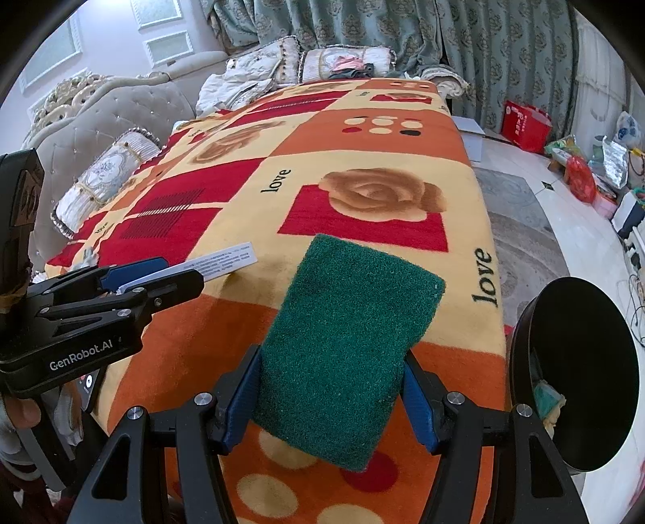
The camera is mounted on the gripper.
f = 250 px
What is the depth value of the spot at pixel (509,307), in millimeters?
630 mm.
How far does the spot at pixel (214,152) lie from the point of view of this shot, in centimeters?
45.0 cm.
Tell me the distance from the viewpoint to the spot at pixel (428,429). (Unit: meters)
0.065 m.
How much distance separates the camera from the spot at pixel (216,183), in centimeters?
34.7 cm.
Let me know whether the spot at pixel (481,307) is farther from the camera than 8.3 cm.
Yes.
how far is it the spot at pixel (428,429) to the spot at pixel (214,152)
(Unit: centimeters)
58.2 cm.
